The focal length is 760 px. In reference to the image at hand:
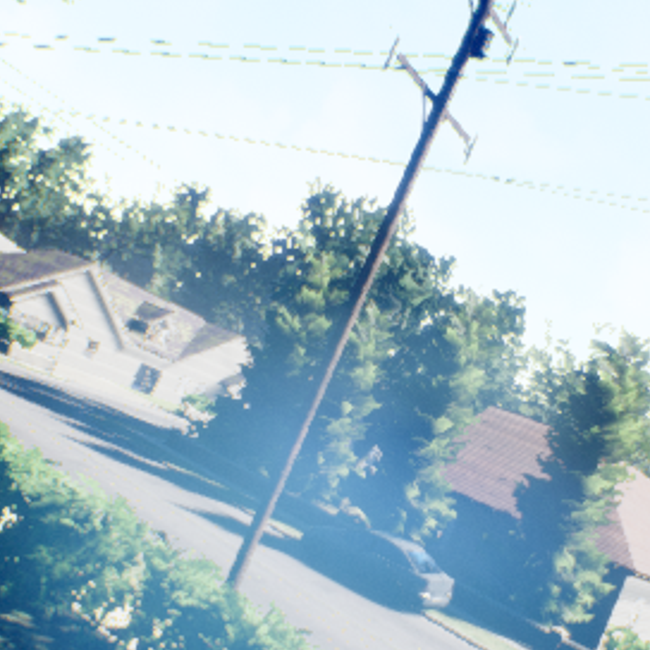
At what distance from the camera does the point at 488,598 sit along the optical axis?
2324cm

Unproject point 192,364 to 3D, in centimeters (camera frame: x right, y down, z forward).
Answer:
(-1088, 385, 6785)

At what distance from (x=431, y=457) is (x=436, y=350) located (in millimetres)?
4196

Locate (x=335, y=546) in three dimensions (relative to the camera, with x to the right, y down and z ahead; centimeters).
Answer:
(40, 664, 2220)

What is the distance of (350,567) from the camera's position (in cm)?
2170

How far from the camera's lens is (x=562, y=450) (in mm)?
24372

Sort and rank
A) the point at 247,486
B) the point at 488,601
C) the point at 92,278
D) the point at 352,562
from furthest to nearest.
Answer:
the point at 92,278
the point at 247,486
the point at 488,601
the point at 352,562

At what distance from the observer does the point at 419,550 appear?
21.5 m

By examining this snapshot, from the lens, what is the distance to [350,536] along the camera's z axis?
2216cm

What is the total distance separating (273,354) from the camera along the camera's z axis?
114ft

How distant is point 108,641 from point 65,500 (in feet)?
7.05

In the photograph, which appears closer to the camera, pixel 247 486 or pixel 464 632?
pixel 464 632

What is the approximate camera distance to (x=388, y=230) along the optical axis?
11218mm

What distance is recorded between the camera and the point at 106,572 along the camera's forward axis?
31.9 feet

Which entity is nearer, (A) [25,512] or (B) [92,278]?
(A) [25,512]

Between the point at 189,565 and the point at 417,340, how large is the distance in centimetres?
2593

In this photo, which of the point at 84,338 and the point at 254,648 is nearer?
the point at 254,648

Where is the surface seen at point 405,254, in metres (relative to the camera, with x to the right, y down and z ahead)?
(4.28, -3.33, 39.24)

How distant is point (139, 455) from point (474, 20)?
22.5 metres

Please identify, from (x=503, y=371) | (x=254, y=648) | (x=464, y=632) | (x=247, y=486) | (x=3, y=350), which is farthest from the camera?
(x=3, y=350)

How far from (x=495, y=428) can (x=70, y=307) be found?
3525 centimetres

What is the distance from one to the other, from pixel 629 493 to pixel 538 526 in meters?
10.2

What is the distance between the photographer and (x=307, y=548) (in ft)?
74.9
